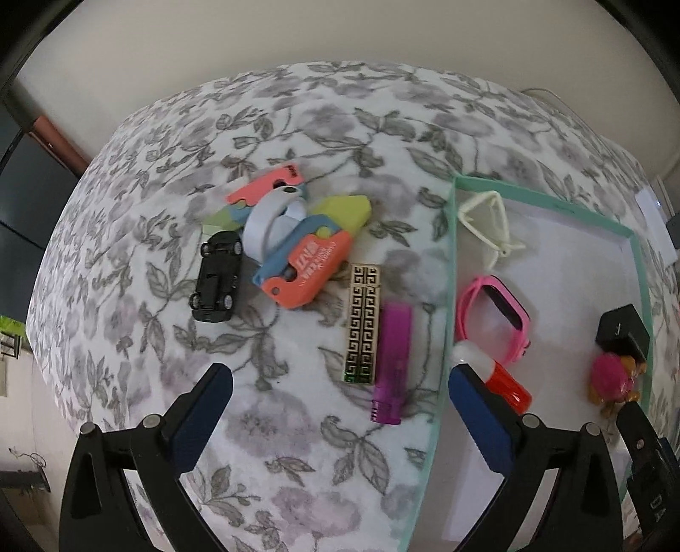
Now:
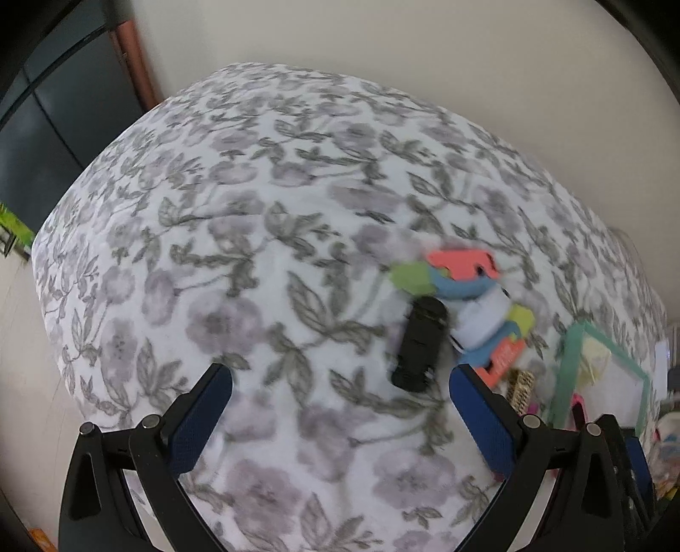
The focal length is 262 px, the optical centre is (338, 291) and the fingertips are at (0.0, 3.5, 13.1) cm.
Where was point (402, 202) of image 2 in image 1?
[217, 166]
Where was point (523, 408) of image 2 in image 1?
[371, 312]
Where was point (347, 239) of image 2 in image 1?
[180, 218]
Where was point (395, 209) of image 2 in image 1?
[212, 175]
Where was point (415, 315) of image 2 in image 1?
[208, 253]
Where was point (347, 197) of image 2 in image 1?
[179, 186]
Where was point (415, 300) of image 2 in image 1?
[208, 241]
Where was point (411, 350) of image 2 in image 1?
[205, 284]
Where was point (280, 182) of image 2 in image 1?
[144, 199]
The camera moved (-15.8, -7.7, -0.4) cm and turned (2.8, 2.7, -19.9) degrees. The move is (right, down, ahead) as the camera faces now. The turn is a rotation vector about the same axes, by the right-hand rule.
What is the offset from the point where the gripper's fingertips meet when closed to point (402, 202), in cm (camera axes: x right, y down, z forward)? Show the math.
In image 1: (217, 166)
Lens distortion: too large to triangulate
Depth ≈ 25.2 cm
Right of the camera ≈ 6.5 cm
Down from the camera ≈ -9.2 cm
Offset = (right, down, depth) - fingertips = (6.5, -9.2, 25.2) - (0.0, 3.5, 13.1) = (6.5, -12.7, 12.1) cm
Between the fingers? no
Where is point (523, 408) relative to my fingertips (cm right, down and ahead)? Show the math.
In image 1: (371, 312)
Lens distortion: too large to triangulate
Depth ≈ 17.2 cm
Right of the camera ≈ 16.4 cm
Down from the camera ≈ 10.3 cm
Offset = (right, down, depth) - fingertips = (16.4, 10.3, 17.2) - (0.0, 3.5, 13.1) = (16.4, 6.8, 4.1) cm
Between the fingers? no
